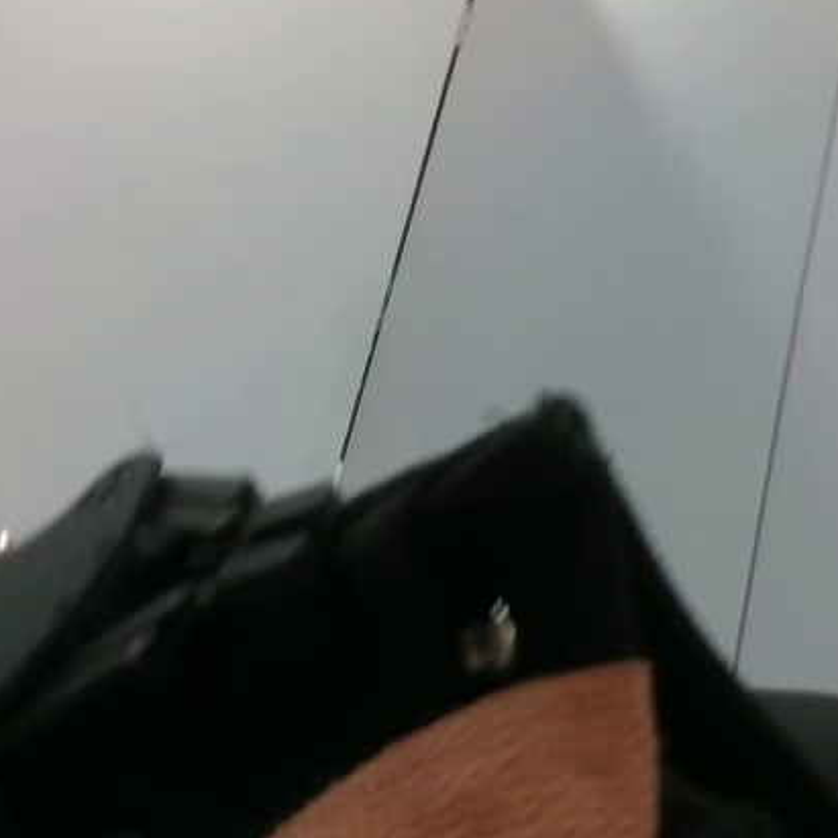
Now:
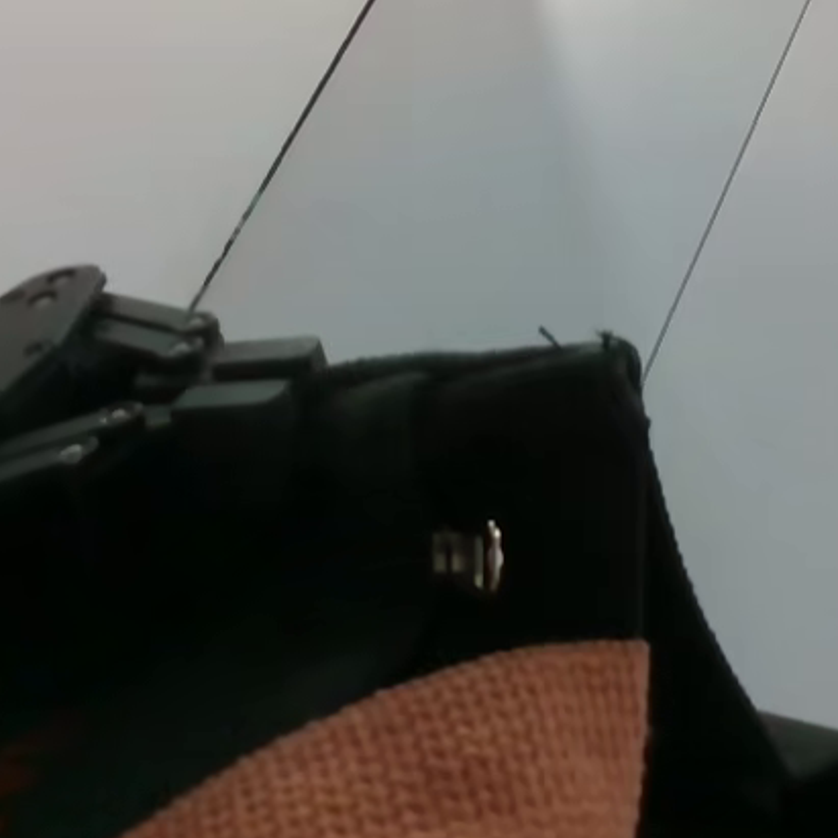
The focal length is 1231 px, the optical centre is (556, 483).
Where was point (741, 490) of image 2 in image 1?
out of view
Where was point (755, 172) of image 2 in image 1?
[835, 137]
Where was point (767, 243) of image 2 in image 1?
out of view
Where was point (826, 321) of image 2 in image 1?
out of view
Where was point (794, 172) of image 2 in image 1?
out of view
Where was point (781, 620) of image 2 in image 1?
out of view
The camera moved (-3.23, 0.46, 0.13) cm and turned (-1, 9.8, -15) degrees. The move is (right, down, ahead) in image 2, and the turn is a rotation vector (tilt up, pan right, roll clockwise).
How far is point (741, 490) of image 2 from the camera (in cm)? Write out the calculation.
Match in image 1: out of view, so can't triangulate
Estimated depth ~ 66.4 cm
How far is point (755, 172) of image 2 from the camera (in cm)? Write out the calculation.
Match in image 1: (835, 137)
Lens distortion: small
Without the rotation = (835, 137) rotated by (1, -9.8, 15) degrees = (703, 179)
Disparity in x = 703 - 755 = -52 px
Pixels from centre = 703 - 556 = 147 px
Depth = (focal length * move right - pixels from centre * move ahead) / disparity = (1231 * (-3.23) - 147 * 0.13) / (-52) = (-3976.13 - 19.11) / (-52) = -3995.24 / (-52) = 76.8 cm
